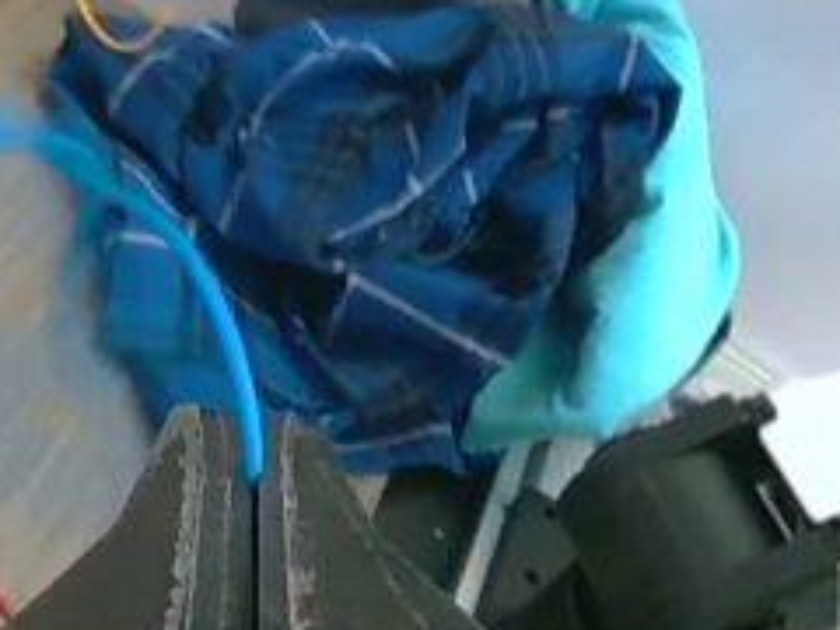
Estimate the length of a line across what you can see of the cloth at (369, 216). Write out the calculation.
Actual size ≈ 19.2 cm
Edge pixels: (360, 16), (381, 467)
Apparent size = sqrt((381 - 360)^2 + (467 - 16)^2) = 451 px
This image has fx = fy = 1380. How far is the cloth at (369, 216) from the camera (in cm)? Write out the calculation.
Depth = focal length * actual size / apparent size = 1380 * 19.2 / 451 = 58.7 cm
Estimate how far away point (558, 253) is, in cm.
56.0
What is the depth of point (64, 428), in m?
0.506
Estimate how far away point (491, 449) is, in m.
0.607
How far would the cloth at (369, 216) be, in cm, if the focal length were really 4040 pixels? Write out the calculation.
Depth = focal length * actual size / apparent size = 4040 * 19.2 / 451 = 172.0 cm
